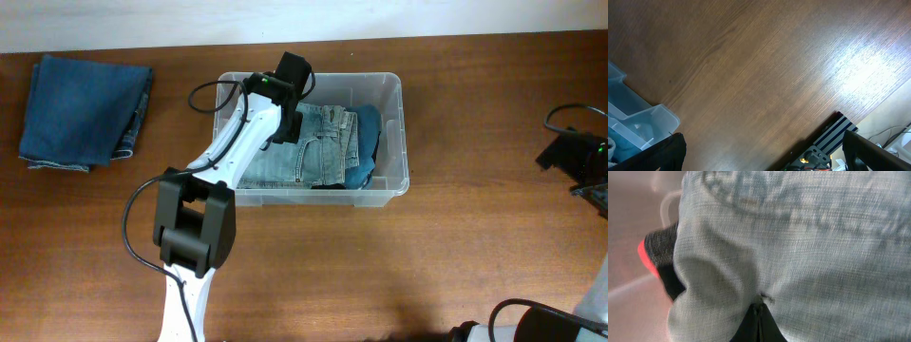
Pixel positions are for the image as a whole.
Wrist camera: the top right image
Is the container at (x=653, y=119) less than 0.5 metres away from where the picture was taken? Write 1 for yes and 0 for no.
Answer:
1
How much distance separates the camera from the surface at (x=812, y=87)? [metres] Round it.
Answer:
Roughly 0.37 metres.
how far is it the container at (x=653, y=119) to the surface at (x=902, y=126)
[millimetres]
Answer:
Roughly 787 millimetres.
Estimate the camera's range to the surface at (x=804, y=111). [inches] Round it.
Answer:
Roughly 15 inches.
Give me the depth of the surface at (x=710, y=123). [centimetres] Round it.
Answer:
Roughly 39 centimetres.
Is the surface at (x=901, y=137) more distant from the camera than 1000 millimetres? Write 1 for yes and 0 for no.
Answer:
0
